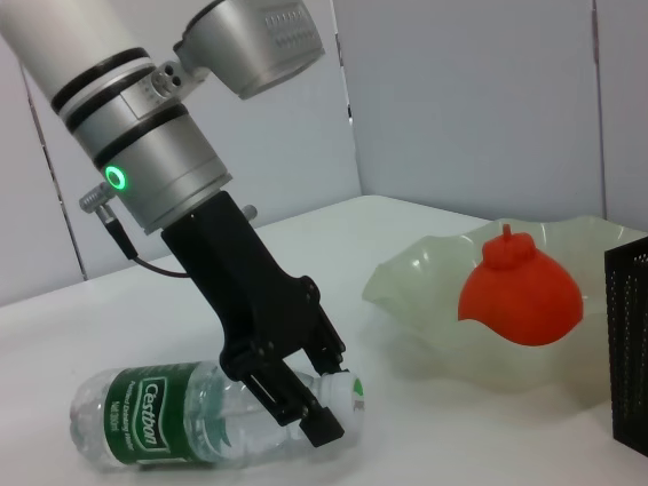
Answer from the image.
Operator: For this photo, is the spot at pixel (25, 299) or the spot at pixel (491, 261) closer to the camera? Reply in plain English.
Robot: The spot at pixel (491, 261), it seems.
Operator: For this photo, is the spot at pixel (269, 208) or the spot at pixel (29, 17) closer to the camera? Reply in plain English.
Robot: The spot at pixel (29, 17), it seems.
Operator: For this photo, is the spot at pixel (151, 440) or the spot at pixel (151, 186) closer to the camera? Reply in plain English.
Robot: The spot at pixel (151, 186), it seems.
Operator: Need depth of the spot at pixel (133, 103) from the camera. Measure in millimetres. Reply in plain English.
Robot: That's 334 millimeters.
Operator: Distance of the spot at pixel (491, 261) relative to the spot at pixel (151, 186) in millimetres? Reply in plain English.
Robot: Close to 255 millimeters.
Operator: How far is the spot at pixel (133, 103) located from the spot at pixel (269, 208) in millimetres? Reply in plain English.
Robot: The distance is about 647 millimeters.
